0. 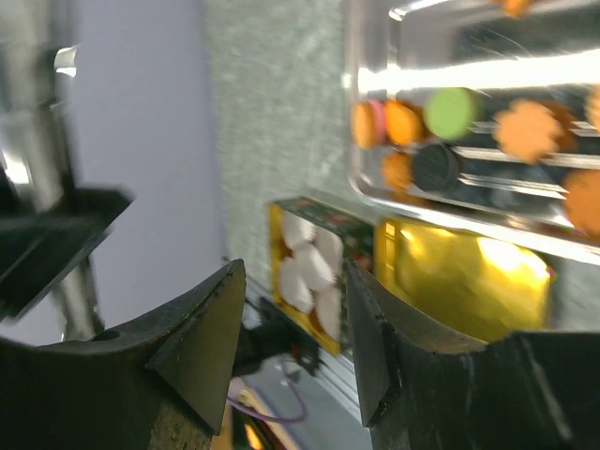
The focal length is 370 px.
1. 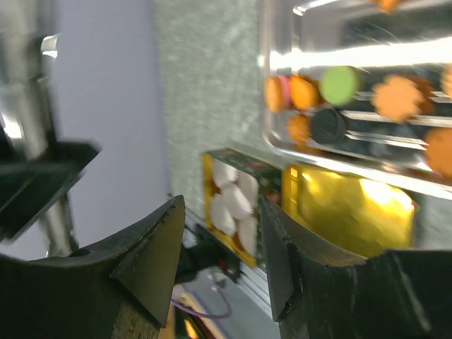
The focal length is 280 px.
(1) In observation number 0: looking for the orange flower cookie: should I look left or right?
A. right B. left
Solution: A
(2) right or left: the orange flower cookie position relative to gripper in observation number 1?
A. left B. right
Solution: B
